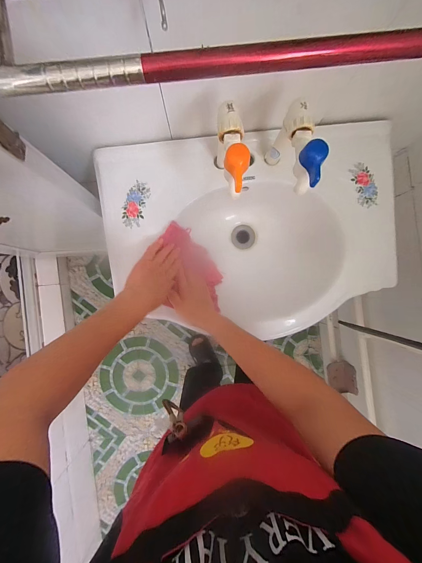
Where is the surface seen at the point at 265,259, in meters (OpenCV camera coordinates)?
(0.141, -0.055, 0.629)

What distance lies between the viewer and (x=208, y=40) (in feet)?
1.00

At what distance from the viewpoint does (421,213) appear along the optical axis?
0.63 meters

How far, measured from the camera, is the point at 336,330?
1074 mm

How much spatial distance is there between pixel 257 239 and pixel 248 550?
0.54m

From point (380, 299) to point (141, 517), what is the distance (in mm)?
864

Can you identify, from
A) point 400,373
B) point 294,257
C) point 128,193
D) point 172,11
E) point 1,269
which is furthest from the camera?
point 1,269

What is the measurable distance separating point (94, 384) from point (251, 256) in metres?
1.05

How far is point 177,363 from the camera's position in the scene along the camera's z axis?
1.25 meters

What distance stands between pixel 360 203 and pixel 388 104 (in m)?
0.32

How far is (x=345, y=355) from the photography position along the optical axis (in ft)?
3.40

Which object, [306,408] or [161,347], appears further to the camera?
[161,347]

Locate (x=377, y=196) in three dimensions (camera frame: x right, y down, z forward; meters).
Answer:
(0.345, -0.176, 0.505)

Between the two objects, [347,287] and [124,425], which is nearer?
[347,287]

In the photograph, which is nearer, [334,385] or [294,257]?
[294,257]

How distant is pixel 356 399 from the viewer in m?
1.00

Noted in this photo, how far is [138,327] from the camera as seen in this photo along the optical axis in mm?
1199

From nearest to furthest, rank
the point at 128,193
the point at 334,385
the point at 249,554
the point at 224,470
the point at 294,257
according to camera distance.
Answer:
the point at 249,554 < the point at 224,470 < the point at 128,193 < the point at 294,257 < the point at 334,385

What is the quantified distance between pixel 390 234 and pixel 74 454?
1415mm

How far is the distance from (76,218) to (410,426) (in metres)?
1.49

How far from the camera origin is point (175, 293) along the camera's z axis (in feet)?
1.60

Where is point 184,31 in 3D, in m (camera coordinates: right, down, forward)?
(-0.032, -0.305, 0.298)

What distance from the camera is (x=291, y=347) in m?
1.26
